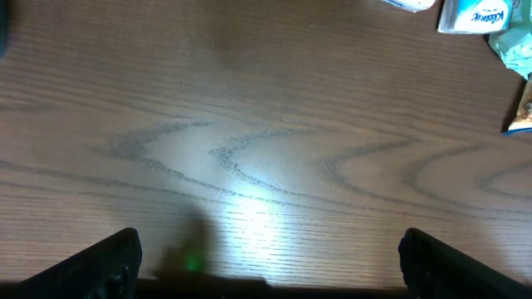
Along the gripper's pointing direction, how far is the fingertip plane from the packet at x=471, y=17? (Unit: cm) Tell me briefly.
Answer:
Roughly 18.8cm ahead of the tips.
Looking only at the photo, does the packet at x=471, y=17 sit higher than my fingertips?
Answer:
Yes.
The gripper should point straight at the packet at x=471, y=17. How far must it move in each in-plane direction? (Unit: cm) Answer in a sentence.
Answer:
Shift 17.7cm right and 7.4cm up.
